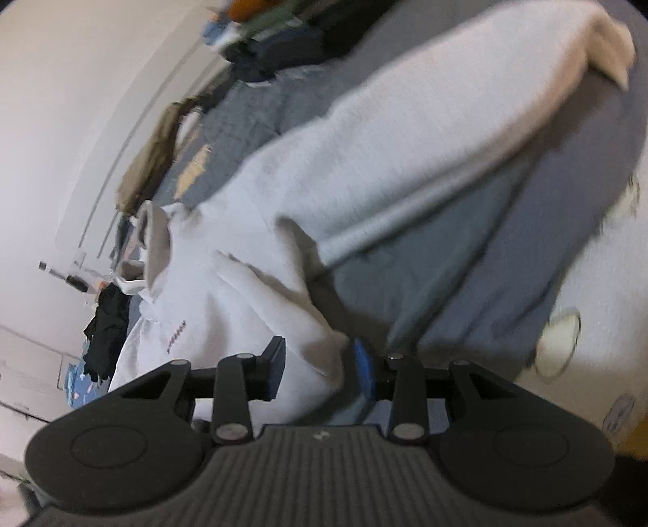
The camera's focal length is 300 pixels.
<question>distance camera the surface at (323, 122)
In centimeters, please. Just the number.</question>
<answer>31.0</answer>
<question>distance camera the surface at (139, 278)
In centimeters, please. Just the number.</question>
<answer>56.6</answer>
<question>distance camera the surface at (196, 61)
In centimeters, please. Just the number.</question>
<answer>131.2</answer>
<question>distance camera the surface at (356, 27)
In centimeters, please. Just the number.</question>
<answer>38.2</answer>
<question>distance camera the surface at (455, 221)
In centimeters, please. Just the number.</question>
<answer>18.8</answer>
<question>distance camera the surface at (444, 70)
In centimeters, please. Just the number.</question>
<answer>20.5</answer>
